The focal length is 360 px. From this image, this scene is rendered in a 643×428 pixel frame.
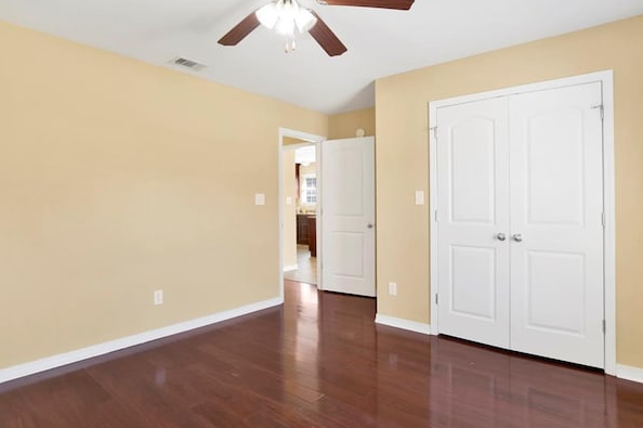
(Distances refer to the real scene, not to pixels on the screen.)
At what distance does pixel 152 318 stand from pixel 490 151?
3.21m

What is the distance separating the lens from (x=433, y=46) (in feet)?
9.26

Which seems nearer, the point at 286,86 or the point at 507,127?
the point at 507,127

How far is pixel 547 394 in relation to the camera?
226cm

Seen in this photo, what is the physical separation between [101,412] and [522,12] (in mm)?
3534

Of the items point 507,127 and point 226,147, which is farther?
point 226,147

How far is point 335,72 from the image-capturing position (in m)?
3.36

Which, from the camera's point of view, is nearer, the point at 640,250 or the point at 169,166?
the point at 640,250

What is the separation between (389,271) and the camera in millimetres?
3571

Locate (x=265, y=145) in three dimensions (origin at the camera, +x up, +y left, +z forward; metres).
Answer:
(0.78, 0.64, 4.15)

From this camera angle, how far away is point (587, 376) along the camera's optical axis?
8.19ft

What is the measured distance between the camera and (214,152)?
3.64 metres

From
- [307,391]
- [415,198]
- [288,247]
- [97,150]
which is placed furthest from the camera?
[288,247]

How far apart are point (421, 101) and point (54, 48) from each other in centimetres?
294

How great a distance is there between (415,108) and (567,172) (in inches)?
53.1

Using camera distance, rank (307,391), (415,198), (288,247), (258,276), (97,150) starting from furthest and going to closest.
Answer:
(288,247) > (258,276) > (415,198) > (97,150) > (307,391)

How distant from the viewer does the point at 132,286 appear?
3.05 m

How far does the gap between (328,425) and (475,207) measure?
206cm

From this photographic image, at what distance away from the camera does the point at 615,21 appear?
2.45 meters

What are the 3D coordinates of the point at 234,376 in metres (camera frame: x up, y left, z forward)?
(-1.11, 0.60, 2.49)

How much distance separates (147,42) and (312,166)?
792 centimetres

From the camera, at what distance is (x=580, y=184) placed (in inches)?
103

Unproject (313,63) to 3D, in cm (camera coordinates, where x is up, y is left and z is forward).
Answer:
(131, 7, 313)
